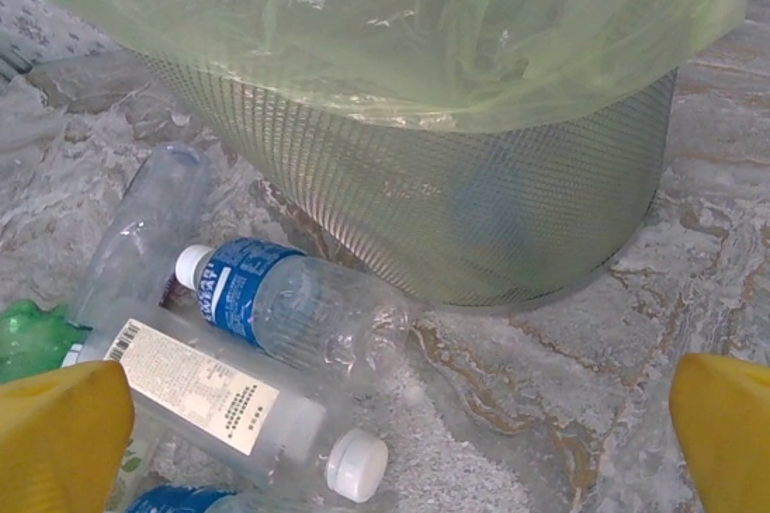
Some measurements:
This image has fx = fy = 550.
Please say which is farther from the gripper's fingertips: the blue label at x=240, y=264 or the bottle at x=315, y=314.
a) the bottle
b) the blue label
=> b
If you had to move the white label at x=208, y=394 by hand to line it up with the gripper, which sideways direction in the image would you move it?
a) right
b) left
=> a
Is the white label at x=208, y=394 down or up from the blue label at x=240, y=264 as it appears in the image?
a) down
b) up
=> a
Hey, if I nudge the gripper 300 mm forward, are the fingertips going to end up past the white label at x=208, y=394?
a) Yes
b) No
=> a
